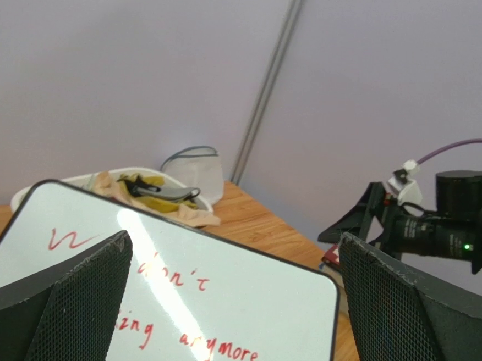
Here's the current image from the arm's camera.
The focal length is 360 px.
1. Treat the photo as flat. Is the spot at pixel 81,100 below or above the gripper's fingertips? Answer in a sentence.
The spot at pixel 81,100 appears above the gripper's fingertips in the photo.
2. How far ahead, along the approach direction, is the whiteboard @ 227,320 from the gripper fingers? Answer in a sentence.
In the pointing direction, the distance still to close between the jaws and the whiteboard @ 227,320 is 3.0 inches.
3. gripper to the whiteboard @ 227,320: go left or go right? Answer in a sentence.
Relative to the end effector, the whiteboard @ 227,320 falls on the left.
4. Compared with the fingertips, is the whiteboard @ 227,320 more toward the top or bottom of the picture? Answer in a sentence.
The whiteboard @ 227,320 is closer to the bottom edge than the fingertips.
